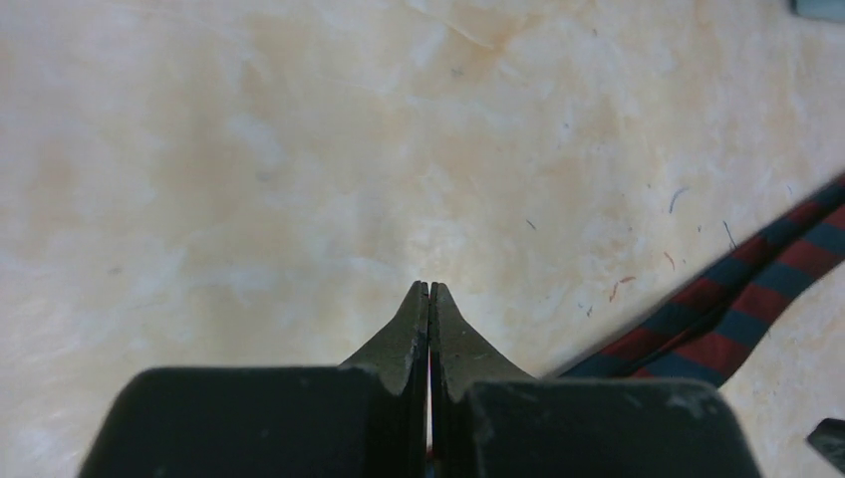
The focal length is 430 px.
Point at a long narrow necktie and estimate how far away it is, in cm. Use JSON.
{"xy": [694, 343], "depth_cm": 25.1}
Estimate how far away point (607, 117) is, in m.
0.237
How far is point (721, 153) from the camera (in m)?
0.269
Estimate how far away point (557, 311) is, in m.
0.230
